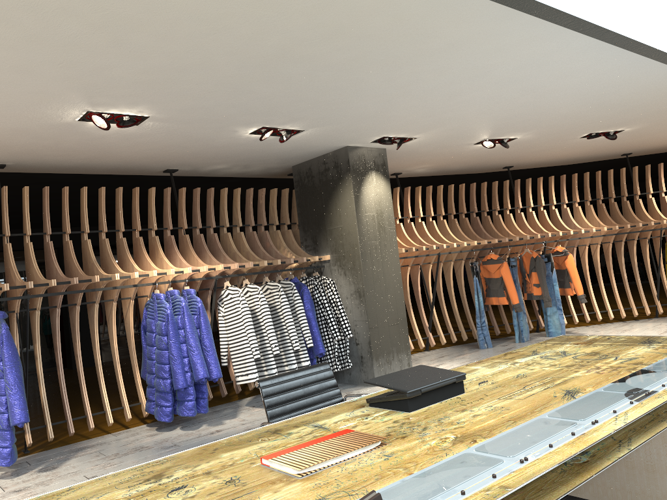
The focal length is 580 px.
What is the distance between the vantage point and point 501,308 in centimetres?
920

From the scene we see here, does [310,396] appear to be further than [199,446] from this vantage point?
Yes

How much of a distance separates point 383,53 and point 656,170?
12.6m

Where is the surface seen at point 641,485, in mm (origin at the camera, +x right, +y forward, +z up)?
(1428, 2679, -1138)

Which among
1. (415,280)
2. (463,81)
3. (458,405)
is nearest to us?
(458,405)

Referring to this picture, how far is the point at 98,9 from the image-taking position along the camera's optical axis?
9.52ft

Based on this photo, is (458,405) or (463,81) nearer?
(458,405)

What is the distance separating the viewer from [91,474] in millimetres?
4443

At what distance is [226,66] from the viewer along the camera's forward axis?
3853 millimetres

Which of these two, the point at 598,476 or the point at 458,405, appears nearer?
the point at 458,405

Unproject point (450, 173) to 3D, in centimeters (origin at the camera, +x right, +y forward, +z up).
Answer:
(198, 977, 113)

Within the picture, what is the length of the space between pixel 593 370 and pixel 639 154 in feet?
28.9

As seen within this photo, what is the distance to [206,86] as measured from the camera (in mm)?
4195

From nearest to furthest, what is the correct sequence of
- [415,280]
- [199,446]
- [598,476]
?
[199,446]
[598,476]
[415,280]

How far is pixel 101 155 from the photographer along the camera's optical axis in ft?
19.1

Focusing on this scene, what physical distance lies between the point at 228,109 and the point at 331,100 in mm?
864

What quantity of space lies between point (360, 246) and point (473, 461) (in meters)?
5.04

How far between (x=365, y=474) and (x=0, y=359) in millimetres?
4046

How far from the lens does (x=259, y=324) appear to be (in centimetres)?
618

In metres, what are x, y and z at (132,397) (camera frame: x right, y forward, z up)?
(-2.69, 7.73, -2.11)

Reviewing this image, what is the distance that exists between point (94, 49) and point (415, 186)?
9029mm

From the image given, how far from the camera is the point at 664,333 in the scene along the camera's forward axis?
7839 millimetres

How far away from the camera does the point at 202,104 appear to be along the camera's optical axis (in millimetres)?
4590
